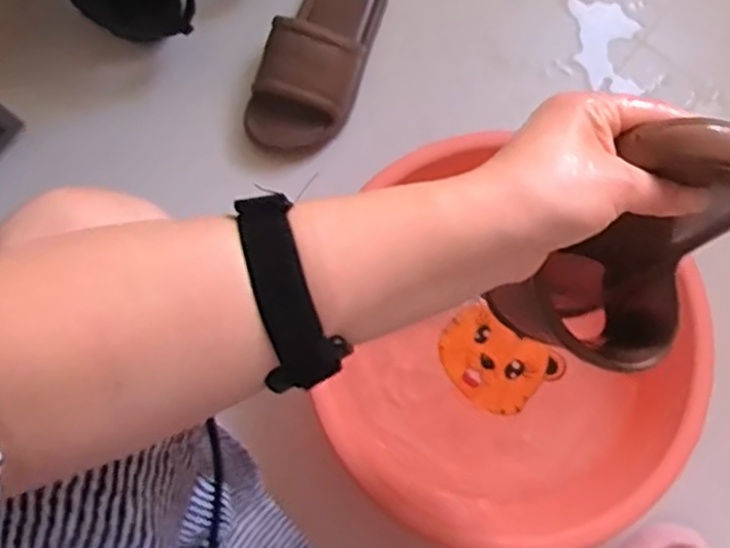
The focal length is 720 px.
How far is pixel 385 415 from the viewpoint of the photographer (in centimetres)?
78.5

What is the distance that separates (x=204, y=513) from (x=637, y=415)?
0.476 meters

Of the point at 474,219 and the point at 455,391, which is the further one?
the point at 455,391

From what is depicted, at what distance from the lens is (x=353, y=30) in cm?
86.1

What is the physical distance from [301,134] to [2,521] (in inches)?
21.78

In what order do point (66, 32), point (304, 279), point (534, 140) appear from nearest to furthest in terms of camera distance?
point (304, 279)
point (534, 140)
point (66, 32)

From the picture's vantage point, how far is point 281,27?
2.577ft

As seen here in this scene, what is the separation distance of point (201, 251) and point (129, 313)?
0.033m

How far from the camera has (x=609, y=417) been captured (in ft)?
2.503

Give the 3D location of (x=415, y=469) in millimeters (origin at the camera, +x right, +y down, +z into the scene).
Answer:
(50, 175, 700)

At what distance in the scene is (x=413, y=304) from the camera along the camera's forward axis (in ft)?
0.999

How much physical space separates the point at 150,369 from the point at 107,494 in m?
0.106

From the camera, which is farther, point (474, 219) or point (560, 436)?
point (560, 436)

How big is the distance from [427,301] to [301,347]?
55 millimetres

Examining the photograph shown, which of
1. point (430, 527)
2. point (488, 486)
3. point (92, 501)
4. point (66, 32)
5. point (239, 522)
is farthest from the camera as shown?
point (66, 32)

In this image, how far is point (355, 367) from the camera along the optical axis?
2.566 ft

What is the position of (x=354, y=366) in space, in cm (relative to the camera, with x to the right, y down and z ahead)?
(-0.8, 9.2, 78.2)

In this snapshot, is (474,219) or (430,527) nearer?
(474,219)

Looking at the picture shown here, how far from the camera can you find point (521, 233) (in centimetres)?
29.7

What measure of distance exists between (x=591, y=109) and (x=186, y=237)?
0.624 feet

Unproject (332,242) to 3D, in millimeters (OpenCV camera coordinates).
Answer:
(-12, -13, 287)

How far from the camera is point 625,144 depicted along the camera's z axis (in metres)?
0.329

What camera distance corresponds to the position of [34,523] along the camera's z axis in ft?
1.138
